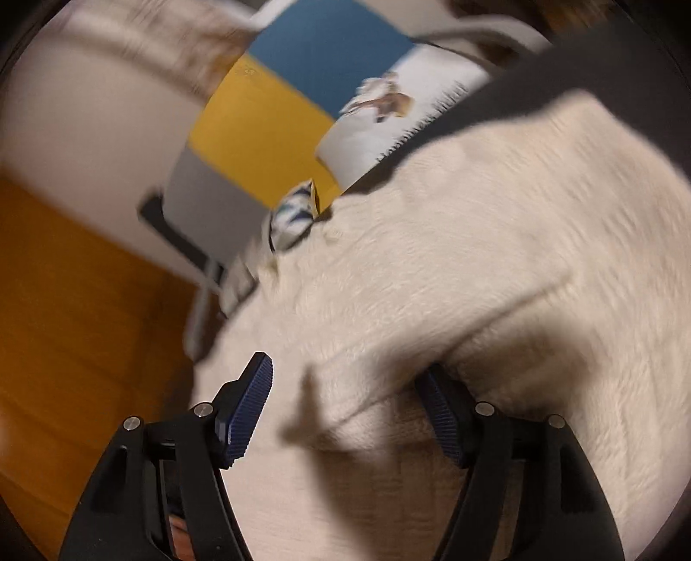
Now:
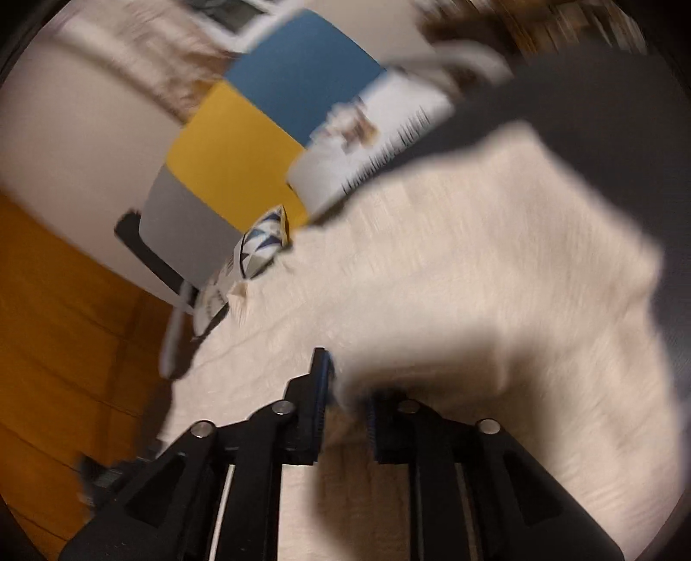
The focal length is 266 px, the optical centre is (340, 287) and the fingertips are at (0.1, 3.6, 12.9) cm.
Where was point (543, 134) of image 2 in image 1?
[603, 100]
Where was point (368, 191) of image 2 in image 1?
[419, 154]
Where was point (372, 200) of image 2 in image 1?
[424, 162]
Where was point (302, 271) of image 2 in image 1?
[343, 242]
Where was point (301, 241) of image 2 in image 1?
[342, 209]
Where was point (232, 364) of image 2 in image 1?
[263, 344]
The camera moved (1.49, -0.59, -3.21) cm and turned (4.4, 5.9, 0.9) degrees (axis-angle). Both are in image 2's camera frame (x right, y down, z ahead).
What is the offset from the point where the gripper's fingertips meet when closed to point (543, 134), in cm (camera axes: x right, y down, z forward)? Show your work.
Match in image 1: (603, 100)
Lens distortion: too large to triangulate
Depth ≈ 13.5 cm
Right of the camera ≈ 15.9 cm
Down from the camera ≈ -12.0 cm
From the fingertips = (right, down, depth) - fingertips = (15.9, -12.0, 13.5) - (0.1, 3.6, 12.9) = (15.8, -15.6, 0.6) cm
Between the fingers? no
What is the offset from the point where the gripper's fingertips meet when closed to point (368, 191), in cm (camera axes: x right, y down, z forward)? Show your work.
Match in image 1: (419, 154)
Lens distortion: too large to triangulate
Depth ≈ 23.8 cm
Right of the camera ≈ 2.6 cm
Down from the camera ≈ -9.0 cm
From the fingertips = (right, down, depth) - fingertips = (2.6, -9.0, 23.8) - (0.1, 3.6, 12.9) = (2.5, -12.6, 10.9) cm
Between the fingers? no
